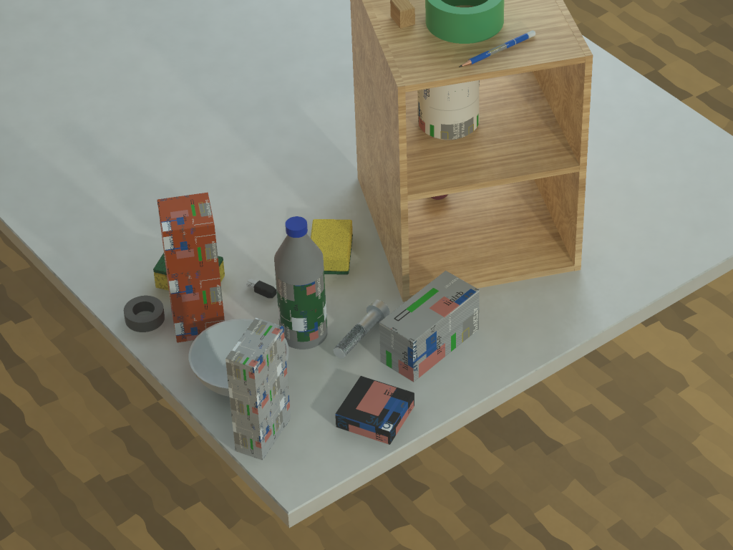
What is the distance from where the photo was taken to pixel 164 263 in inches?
114.93

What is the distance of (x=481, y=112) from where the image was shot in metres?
2.90

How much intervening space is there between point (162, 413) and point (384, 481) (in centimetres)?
46.8

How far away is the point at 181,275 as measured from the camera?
9.069 feet

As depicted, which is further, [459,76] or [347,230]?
[347,230]

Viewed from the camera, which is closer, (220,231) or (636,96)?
(220,231)

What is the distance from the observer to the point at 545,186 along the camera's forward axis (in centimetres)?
301.4

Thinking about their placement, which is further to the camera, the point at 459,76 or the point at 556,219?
the point at 556,219

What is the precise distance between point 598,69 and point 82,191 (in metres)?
0.87

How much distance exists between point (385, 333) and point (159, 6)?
0.98 m

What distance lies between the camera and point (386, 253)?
9.714 feet

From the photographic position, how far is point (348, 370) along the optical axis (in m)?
2.79

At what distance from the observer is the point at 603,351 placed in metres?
3.95

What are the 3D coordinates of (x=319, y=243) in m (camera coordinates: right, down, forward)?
(-0.069, -0.047, 2.951)

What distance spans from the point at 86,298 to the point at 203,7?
0.75 metres

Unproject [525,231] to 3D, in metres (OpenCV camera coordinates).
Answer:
(0.238, -0.065, 2.989)

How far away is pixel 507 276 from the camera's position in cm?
291.7

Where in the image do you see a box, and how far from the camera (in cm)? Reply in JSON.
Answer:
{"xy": [375, 409], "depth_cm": 269.8}
